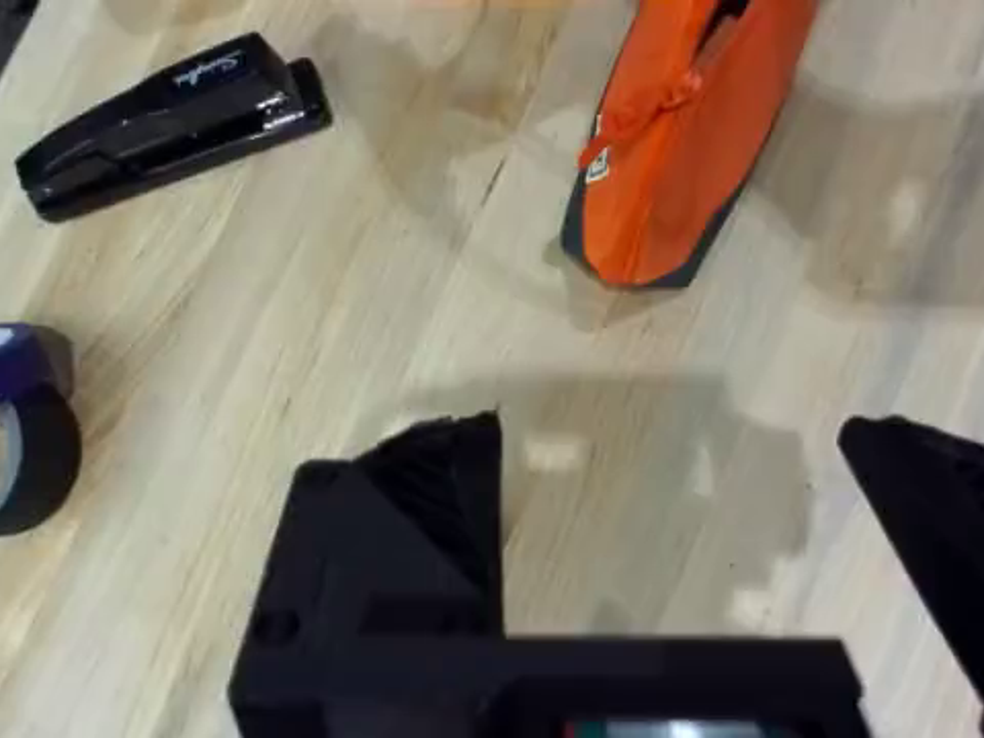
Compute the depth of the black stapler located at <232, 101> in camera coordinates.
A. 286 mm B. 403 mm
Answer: B.
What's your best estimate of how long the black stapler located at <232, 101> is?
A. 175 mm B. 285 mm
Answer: A.
